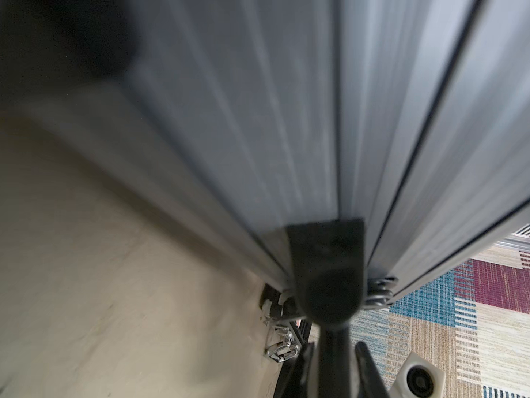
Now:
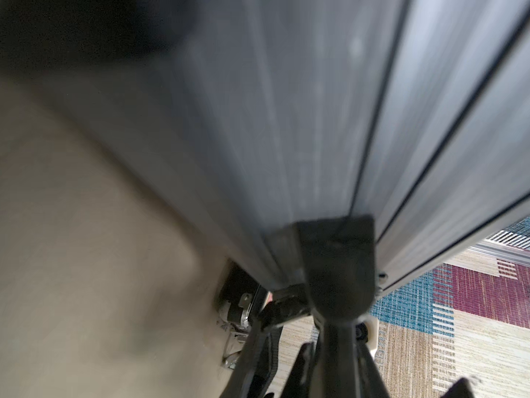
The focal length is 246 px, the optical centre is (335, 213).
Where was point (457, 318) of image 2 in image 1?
[480, 311]
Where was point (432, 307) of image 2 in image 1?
[454, 301]
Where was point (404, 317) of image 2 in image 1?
[426, 311]
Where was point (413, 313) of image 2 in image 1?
[435, 307]
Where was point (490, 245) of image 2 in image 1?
[511, 238]
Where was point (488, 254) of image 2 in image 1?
[510, 247]
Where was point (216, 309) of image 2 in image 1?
[260, 307]
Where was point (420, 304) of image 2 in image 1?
[442, 298]
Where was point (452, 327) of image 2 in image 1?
[475, 320]
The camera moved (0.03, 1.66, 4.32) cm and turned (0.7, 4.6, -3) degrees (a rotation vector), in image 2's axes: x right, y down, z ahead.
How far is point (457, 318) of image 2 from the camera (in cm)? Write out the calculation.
In image 1: (480, 311)
Lens distortion: small, but non-square pixels can throw off triangulation
Depth: about 69.5 cm
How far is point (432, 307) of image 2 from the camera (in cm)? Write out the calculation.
In image 1: (454, 301)
Lens distortion: small
Without the rotation = (454, 301) rotated by (-0.7, -4.6, 3) degrees = (426, 307)
Disparity in x = 426 - 432 = -6 px, too small to triangulate
Depth: about 71.6 cm
